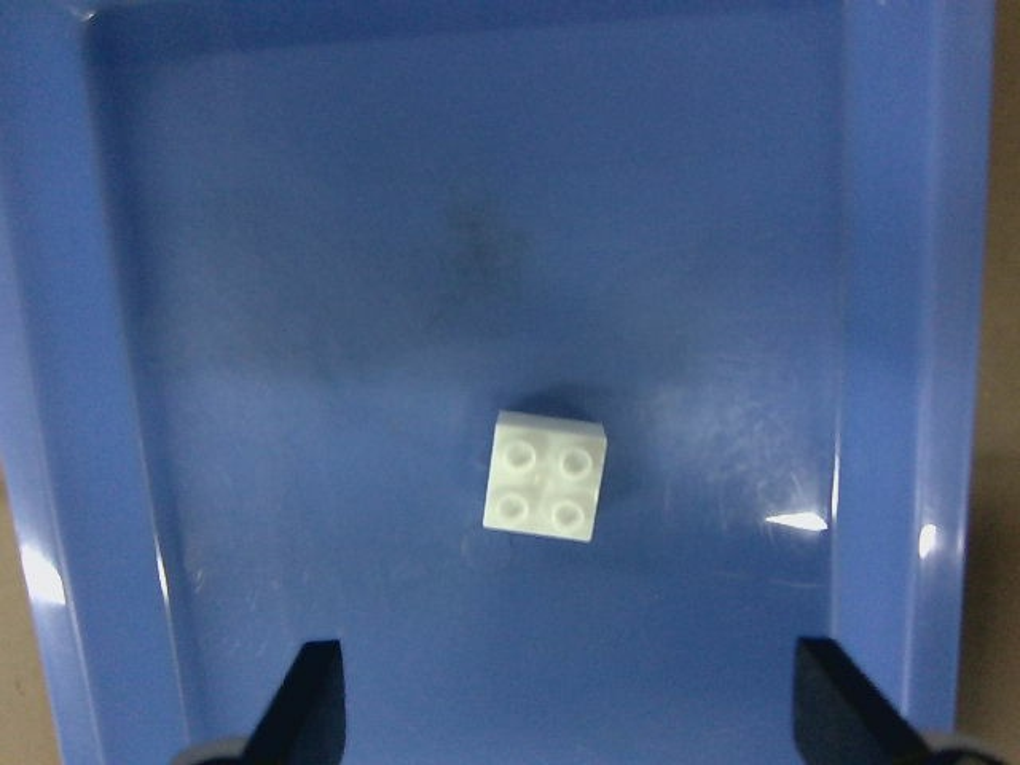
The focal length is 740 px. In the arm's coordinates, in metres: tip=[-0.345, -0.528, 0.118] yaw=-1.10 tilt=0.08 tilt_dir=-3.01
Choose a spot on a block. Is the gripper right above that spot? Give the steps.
Block: pixel (547, 462)
Where the gripper would land: (557, 508)
Error right in the image: about -0.003 m
Error up in the image: about 0.015 m
Image right, in the arm's axes = (cos(yaw), sin(yaw)) = (cos(-1.10), sin(-1.10)) = (0.454, -0.891)
Image up, in the arm's axes = (-sin(yaw), cos(yaw)) = (0.891, 0.454)
Move = error right * image right + error up * image up = -0.003 * (0.454, -0.891) + 0.015 * (0.891, 0.454) = (0.012, 0.009) m
New position = tip + move = (-0.345, -0.528) + (0.012, 0.009) = (-0.333, -0.519) m
Distance to move = sqrt(0.012^2 + 0.009^2) = 0.015 m
Lined up (within 0.02 m)? 0.015 < 0.02, so yes
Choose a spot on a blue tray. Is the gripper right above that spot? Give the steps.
Blue tray: pixel (313, 235)
Where the gripper would land: (557, 508)
Error right in the image: about -0.085 m
Error up in the image: about 0.093 m
Image right, in the arm's axes = (cos(yaw), sin(yaw)) = (cos(-1.10), sin(-1.10)) = (0.454, -0.891)
Image up, in the arm's axes = (-sin(yaw), cos(yaw)) = (0.891, 0.454)
Move = error right * image right + error up * image up = -0.085 * (0.454, -0.891) + 0.093 * (0.891, 0.454) = (0.044, 0.118) m
New position = tip + move = (-0.345, -0.528) + (0.044, 0.118) = (-0.301, -0.410) m
Distance to move = sqrt(0.044^2 + 0.118^2) = 0.126 m
Lined up (within 0.02 m)? 0.126 >= 0.02, so no
